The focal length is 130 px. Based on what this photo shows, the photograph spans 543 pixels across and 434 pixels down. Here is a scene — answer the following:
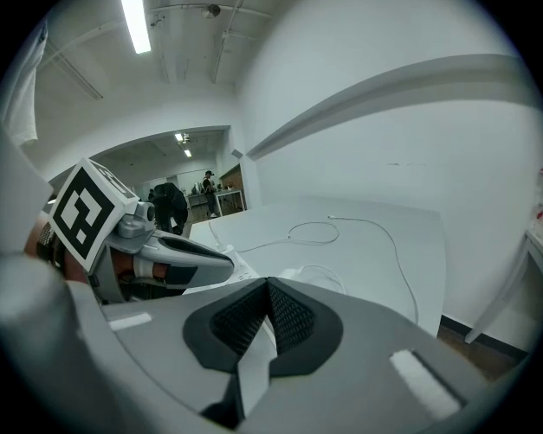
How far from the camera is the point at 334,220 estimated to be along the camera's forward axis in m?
0.530

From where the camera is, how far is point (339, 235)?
15.95 inches

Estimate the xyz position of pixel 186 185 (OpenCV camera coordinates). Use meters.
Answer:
(-3.624, -1.339, 4.882)

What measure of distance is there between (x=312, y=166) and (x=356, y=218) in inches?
35.45

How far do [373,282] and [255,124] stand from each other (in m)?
2.228

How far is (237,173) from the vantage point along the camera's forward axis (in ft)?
13.369

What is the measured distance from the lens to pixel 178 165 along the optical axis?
4595 millimetres

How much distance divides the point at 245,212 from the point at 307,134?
1003 mm

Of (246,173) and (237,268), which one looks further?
(246,173)

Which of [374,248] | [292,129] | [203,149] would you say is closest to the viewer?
[374,248]

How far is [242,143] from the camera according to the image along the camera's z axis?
7.954 feet

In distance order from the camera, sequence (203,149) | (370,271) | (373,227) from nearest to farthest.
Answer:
(370,271) → (373,227) → (203,149)

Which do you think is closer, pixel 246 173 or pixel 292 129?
pixel 292 129

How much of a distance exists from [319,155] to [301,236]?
994 millimetres

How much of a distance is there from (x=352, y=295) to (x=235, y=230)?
20.12 inches

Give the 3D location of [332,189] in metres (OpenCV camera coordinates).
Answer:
(0.549, -0.246, 1.100)

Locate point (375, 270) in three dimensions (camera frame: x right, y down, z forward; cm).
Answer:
(22.5, 11.7, 22.8)

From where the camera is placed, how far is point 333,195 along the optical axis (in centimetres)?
110.0

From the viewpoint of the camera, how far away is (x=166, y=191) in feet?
5.241

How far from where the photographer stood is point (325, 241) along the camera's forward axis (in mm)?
385

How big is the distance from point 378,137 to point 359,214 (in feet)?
1.901

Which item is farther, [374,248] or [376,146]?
[376,146]

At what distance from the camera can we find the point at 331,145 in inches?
38.10
